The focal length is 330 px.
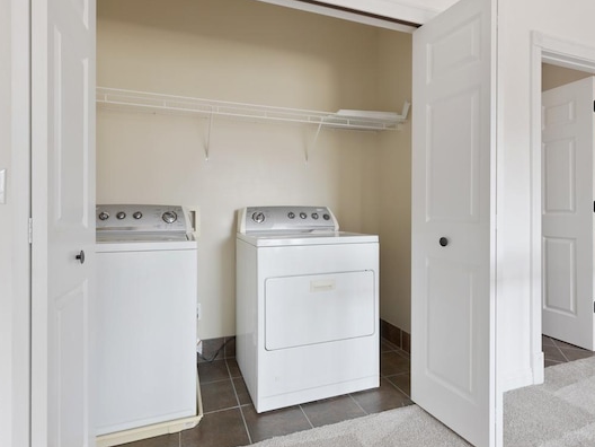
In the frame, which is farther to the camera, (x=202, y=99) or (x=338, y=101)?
(x=338, y=101)

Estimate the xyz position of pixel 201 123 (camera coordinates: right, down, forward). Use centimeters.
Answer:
(-67, -70, 229)

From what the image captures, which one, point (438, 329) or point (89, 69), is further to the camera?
point (438, 329)

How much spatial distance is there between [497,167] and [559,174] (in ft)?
5.91

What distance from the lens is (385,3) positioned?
1.59 m

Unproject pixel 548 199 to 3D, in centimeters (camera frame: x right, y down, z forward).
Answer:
(204, -20, 274)

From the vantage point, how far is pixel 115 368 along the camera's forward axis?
1.48m

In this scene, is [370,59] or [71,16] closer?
[71,16]

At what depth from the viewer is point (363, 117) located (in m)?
2.37

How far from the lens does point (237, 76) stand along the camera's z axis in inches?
94.1

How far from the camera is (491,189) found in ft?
4.41

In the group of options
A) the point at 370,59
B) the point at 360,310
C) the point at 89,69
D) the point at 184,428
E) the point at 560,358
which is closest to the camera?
the point at 89,69

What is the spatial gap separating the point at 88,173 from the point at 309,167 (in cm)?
167

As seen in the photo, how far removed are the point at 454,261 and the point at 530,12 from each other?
1.66 m

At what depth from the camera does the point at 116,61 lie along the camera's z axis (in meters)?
2.10

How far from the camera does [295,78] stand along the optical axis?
257 cm

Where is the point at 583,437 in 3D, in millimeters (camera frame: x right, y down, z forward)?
(1296, 969, 1538)

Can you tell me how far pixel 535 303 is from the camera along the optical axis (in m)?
1.99

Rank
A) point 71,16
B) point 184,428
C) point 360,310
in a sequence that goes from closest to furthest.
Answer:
point 71,16 < point 184,428 < point 360,310

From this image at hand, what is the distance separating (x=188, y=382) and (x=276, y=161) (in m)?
1.58

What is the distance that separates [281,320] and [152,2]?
86.5 inches

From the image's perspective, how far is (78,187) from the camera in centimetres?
111

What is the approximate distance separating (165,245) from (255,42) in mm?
1740
